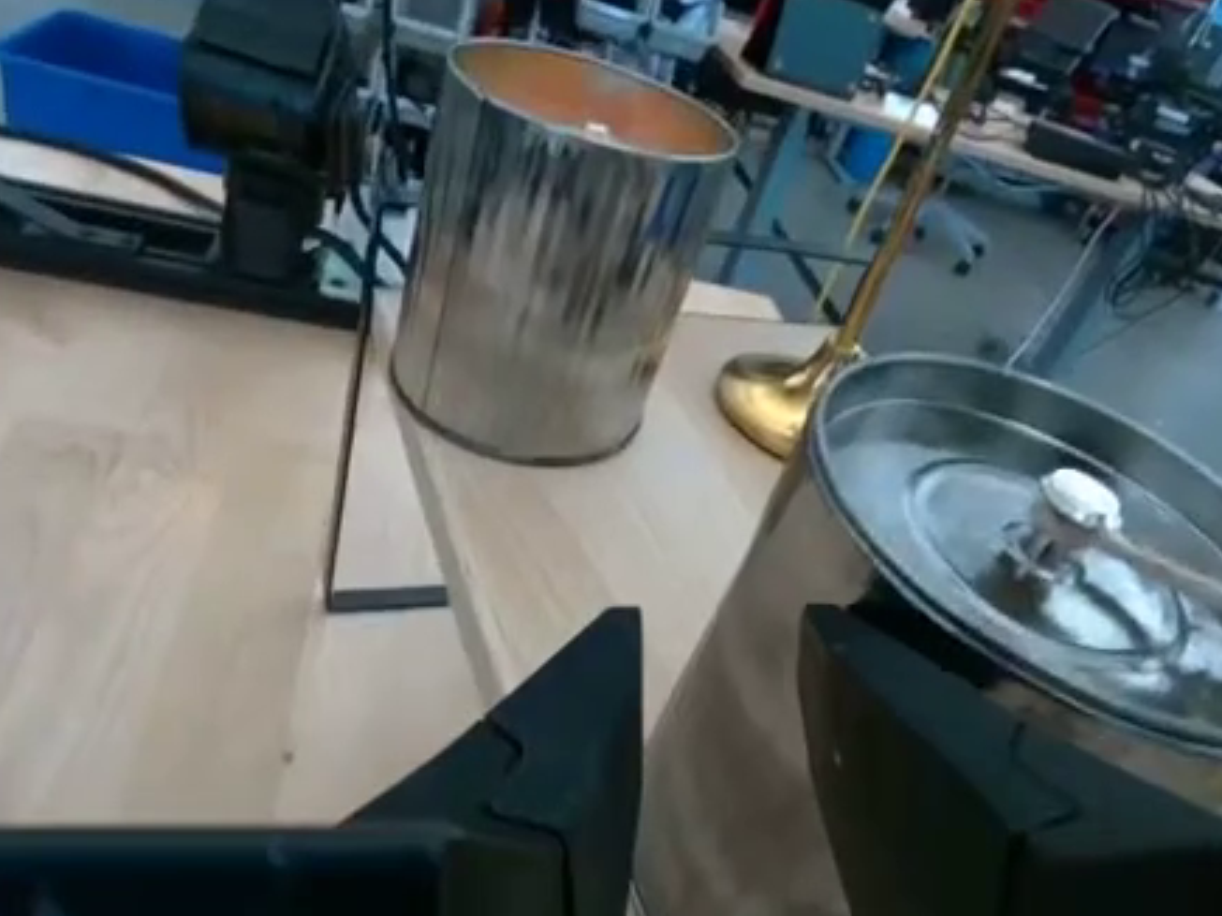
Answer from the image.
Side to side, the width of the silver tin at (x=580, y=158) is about 2.7 inches.
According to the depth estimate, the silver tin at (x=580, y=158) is 7.8 inches from the camera.
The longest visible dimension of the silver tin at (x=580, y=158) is 4.4 inches.
